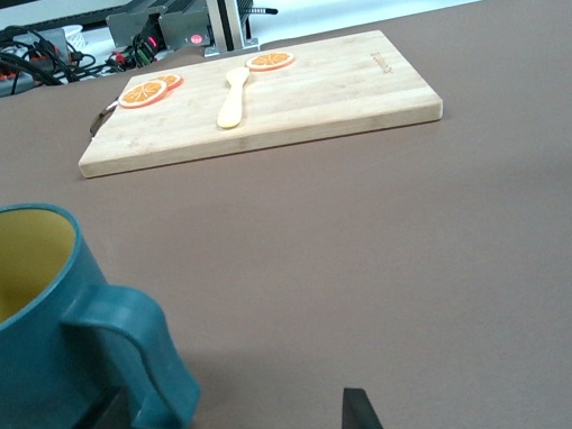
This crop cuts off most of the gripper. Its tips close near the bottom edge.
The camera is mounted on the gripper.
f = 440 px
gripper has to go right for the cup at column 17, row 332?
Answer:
Nope
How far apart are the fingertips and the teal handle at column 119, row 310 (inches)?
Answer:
2.4 inches
